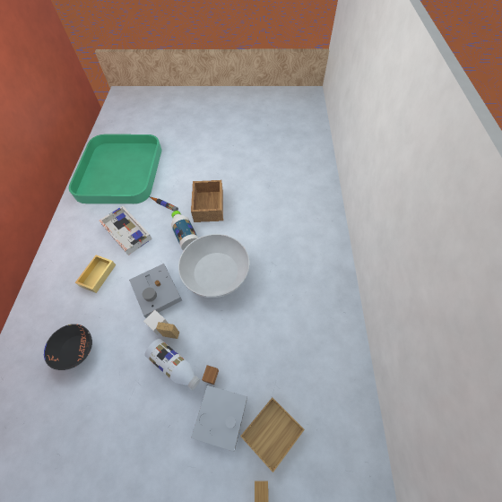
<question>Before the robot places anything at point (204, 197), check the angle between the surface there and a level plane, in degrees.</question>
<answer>0 deg.</answer>
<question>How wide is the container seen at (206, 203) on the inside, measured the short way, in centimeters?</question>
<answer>8.3cm.</answer>
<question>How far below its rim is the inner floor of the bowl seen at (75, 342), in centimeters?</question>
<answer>3.5cm.</answer>
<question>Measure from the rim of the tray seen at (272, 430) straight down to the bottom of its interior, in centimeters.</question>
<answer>1.5cm.</answer>
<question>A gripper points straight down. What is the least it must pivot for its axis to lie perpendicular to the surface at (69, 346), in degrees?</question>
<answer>1 deg.</answer>
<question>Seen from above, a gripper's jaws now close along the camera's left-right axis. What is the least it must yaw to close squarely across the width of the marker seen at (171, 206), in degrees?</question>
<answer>59 deg.</answer>
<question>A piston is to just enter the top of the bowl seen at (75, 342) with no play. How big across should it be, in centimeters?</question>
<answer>10.9cm.</answer>
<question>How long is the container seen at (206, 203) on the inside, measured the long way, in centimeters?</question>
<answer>11.6cm.</answer>
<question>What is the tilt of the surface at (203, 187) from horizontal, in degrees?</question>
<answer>88 deg.</answer>
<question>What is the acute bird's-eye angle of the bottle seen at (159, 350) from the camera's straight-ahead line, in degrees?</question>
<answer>52 deg.</answer>
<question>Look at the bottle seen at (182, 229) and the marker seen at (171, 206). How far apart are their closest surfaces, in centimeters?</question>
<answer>3.0cm.</answer>
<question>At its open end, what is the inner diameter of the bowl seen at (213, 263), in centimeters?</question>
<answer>19.6cm.</answer>
